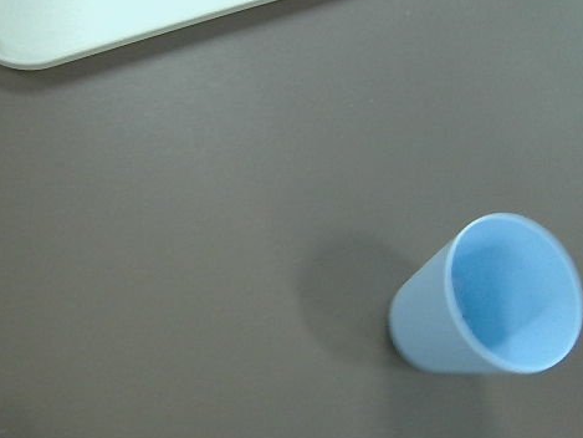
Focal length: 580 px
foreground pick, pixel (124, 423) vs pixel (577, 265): Pixel (124, 423)
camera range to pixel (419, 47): 47 cm
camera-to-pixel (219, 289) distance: 34 cm
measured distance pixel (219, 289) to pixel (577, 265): 29 cm
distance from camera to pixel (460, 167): 44 cm
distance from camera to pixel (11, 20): 34 cm
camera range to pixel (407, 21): 47 cm
